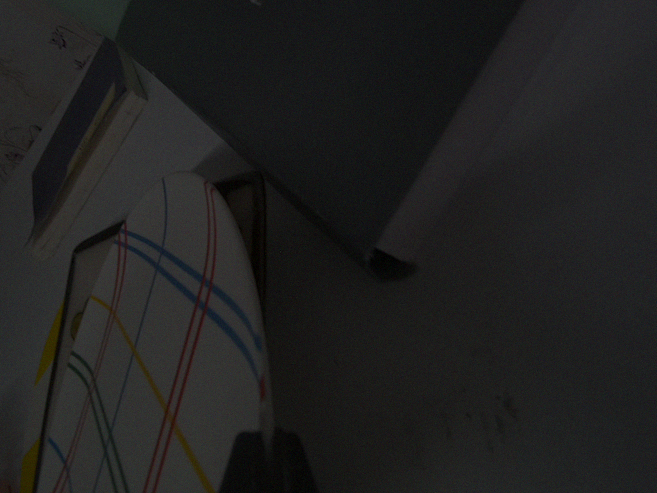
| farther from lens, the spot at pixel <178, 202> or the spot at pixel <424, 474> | The spot at pixel <178, 202>. |
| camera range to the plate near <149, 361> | 17.1 cm. |
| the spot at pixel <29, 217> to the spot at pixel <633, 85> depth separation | 28.7 cm. |
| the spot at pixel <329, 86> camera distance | 15.9 cm. |
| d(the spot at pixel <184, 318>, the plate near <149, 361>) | 3.1 cm. |
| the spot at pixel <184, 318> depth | 15.6 cm. |
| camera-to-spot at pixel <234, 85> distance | 19.1 cm. |
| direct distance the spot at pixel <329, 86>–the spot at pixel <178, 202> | 8.1 cm. |
